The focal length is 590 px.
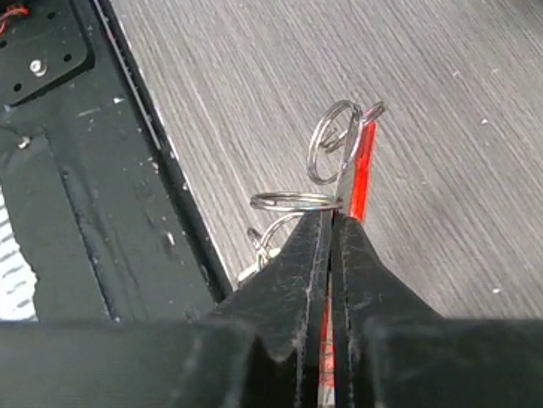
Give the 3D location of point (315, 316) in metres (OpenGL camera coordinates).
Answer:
(0.007, -0.016, -0.086)

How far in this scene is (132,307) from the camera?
0.358 m

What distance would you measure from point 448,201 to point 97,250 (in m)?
0.212

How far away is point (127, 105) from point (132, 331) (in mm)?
375

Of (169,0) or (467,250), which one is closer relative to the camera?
(467,250)

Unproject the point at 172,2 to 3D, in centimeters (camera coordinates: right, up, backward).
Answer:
(-6.8, 13.9, -40.4)

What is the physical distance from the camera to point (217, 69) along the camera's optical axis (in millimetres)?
380

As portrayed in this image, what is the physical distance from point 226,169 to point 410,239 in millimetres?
120

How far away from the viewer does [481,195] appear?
310mm

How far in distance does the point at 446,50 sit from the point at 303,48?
90 mm

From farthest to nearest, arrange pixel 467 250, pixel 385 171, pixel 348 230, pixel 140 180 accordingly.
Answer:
1. pixel 140 180
2. pixel 385 171
3. pixel 467 250
4. pixel 348 230

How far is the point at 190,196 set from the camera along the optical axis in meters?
0.371

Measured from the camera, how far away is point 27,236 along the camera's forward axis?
1.276ft

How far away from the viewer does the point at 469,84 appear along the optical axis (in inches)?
12.84

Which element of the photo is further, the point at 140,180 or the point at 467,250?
the point at 140,180

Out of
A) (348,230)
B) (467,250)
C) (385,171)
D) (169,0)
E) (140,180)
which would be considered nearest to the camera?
(348,230)

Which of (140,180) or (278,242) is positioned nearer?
(278,242)

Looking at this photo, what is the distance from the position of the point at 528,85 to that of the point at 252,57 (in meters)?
0.171

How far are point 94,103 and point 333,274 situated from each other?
0.333m

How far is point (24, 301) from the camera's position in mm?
379

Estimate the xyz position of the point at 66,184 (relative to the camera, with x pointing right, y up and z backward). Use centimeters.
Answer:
(-13.0, 1.3, -39.1)

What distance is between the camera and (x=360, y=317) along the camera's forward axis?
0.083m

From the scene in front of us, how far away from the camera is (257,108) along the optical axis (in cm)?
36.5
